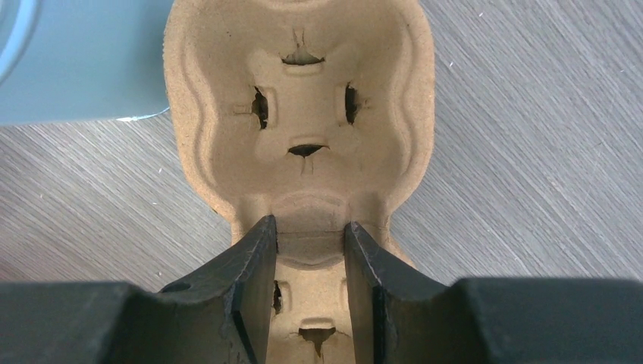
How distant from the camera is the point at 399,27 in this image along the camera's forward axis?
0.121m

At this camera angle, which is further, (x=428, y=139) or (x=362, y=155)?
(x=362, y=155)

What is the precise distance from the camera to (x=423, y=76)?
12.2 cm

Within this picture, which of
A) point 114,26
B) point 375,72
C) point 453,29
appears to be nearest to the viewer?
point 114,26

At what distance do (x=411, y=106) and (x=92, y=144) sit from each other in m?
0.209

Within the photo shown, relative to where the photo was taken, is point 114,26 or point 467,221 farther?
point 467,221

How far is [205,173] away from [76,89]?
0.052 m

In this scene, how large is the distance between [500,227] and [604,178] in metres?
0.084

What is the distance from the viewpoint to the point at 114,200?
22.8 centimetres

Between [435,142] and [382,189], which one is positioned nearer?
[382,189]

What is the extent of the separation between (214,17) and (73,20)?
0.149 ft

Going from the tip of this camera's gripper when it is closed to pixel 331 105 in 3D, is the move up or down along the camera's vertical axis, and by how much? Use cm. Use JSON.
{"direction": "up", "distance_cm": 5.6}

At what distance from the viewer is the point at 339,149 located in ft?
0.513

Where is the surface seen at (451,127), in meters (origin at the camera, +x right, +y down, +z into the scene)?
(0.093, -0.041, 0.227)

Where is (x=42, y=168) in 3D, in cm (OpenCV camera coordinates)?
(-18.7, -1.2, 22.0)

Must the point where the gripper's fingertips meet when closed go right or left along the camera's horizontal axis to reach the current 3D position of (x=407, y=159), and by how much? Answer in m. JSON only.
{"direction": "right", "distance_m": 0.039}

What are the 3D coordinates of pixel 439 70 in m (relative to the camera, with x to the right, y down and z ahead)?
(0.081, -0.078, 0.218)

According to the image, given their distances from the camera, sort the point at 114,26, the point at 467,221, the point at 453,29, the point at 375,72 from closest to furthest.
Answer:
the point at 114,26
the point at 375,72
the point at 453,29
the point at 467,221

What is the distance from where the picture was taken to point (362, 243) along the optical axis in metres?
0.110

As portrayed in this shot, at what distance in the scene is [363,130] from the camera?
15.1cm

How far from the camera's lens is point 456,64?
218 mm

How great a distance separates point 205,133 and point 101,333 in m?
0.105

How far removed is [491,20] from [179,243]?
26.3 cm

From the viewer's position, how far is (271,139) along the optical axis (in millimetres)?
158

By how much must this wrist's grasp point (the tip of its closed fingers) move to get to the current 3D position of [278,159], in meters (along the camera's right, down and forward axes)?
(-0.016, -0.031, 0.008)

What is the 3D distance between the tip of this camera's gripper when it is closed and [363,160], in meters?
0.038

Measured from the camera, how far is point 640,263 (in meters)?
0.260
